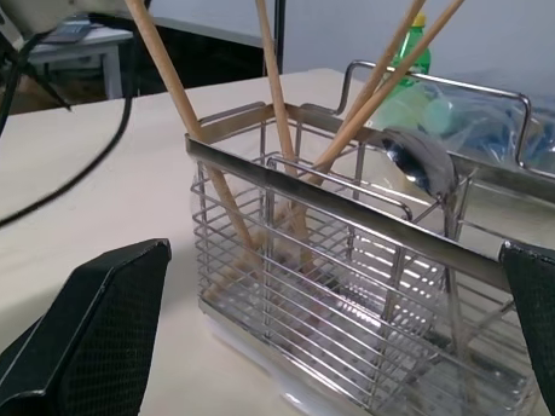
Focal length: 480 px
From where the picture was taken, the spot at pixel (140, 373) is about 3.2 in away.
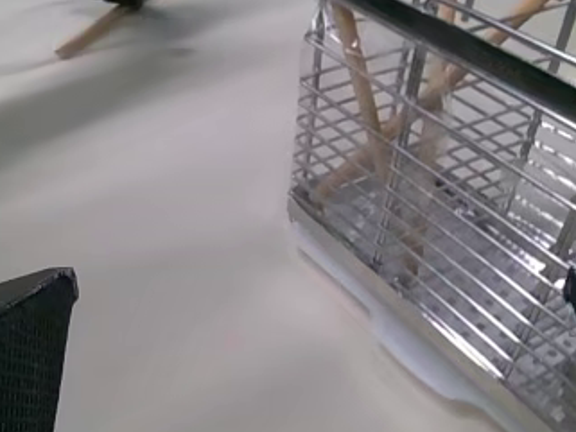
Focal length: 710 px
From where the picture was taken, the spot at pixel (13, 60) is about 19.2 in away.
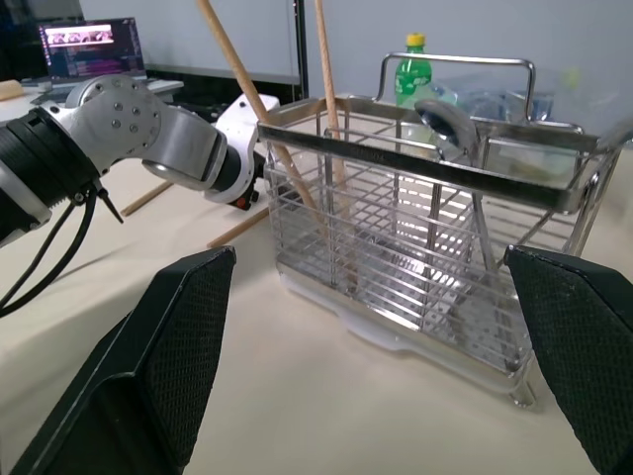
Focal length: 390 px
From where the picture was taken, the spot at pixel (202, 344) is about 3.0 in away.
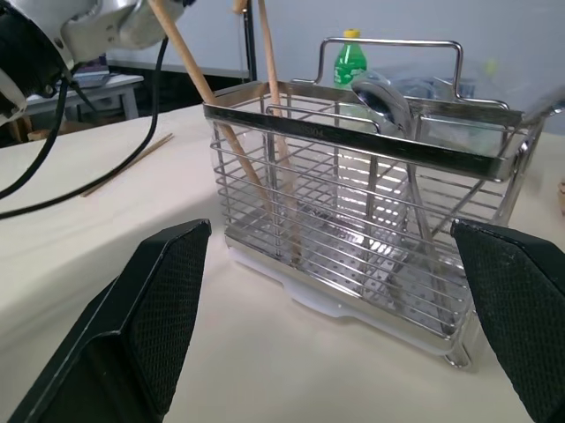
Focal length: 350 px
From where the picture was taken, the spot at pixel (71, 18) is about 9.5 in away.
